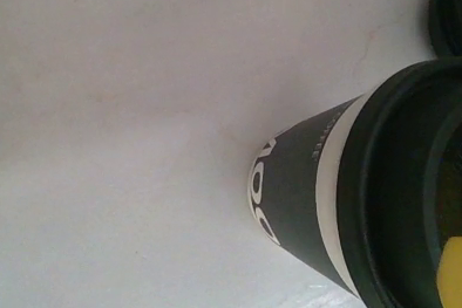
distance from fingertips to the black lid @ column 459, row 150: 77 millimeters
